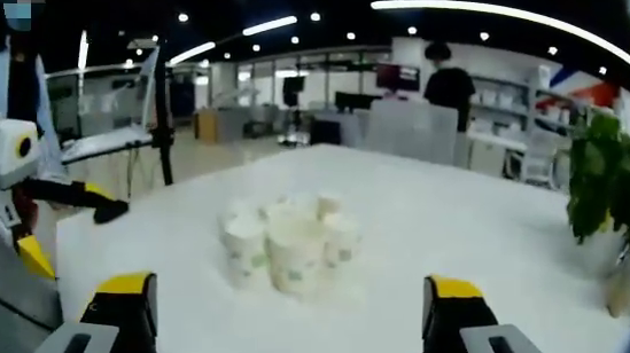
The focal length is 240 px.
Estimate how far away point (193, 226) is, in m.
0.45
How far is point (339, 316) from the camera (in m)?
0.24
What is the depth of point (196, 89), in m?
5.14
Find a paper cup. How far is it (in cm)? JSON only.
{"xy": [248, 265], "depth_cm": 28.0}
